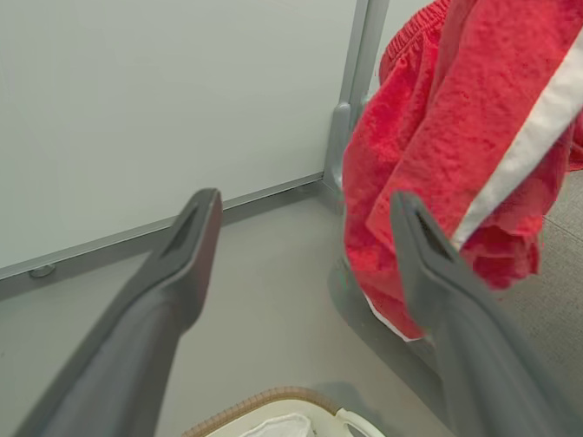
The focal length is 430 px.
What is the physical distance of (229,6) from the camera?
57.0cm

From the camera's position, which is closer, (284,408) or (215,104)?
(284,408)

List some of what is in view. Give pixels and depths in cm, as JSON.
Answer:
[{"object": "red jersey", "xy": [500, 99], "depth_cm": 17.6}]

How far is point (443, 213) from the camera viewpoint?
189 millimetres

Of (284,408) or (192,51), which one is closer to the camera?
(284,408)

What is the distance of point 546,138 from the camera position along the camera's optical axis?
0.575 ft

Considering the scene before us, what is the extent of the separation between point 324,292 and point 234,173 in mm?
264

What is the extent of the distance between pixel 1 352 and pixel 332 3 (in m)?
0.725

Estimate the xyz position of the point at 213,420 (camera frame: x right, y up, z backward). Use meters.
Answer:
(-0.071, -0.186, -0.405)

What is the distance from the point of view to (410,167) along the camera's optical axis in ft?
0.648

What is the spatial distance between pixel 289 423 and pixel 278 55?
0.524 meters

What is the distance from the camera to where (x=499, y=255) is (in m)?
0.212

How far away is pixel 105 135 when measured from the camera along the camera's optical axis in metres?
0.577

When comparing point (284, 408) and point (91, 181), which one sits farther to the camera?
point (91, 181)

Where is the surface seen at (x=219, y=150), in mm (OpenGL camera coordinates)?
(-119, 117, -709)

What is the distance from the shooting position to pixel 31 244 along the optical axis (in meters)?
0.609

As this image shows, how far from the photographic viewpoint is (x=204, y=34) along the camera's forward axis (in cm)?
57.3

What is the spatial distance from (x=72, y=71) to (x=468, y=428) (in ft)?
1.870
